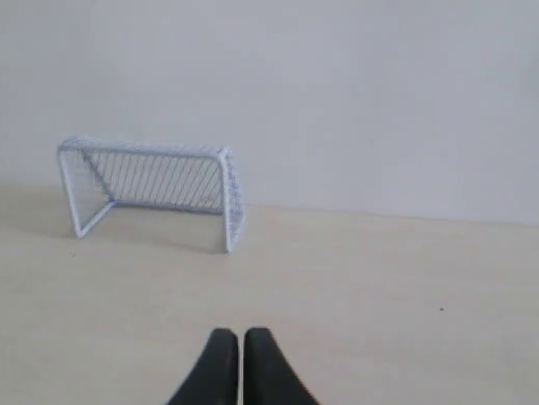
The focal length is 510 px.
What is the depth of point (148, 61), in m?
0.630
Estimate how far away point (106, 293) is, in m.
0.556
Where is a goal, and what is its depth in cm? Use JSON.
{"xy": [106, 175], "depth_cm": 69.3}
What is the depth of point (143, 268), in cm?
59.2
